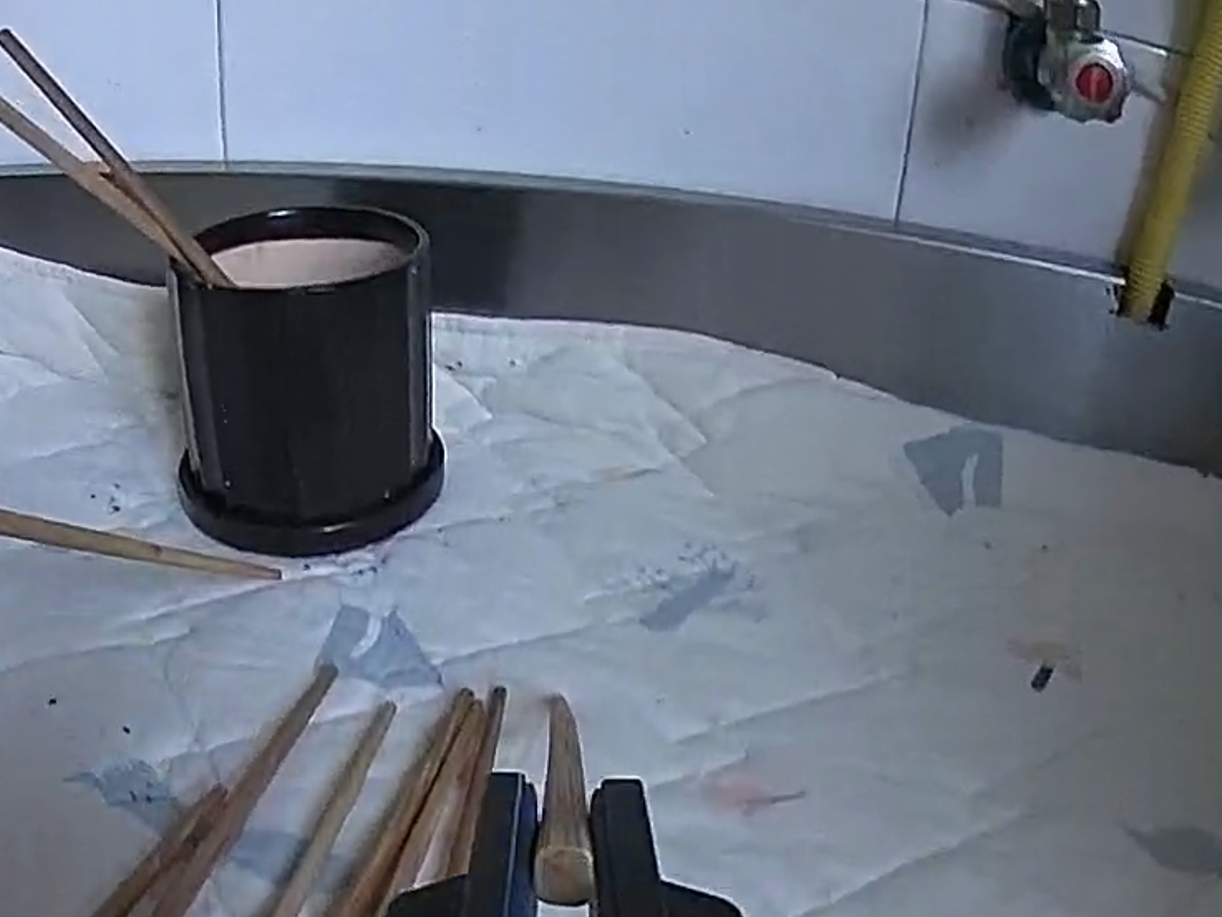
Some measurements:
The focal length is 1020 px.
[request] which way does the white quilted cloth located at [1040, 747] need to move to get to the dark holder located at [302, 387]? left or right?
[reply] left
[request] If you start at the white quilted cloth located at [1040, 747] and move toward the dark holder located at [302, 387] in the picture, do you go down or up?
[reply] up
[request] At a 200 millimetres opening, is the dark holder located at [302, 387] too wide for the gripper fingers?
[reply] no
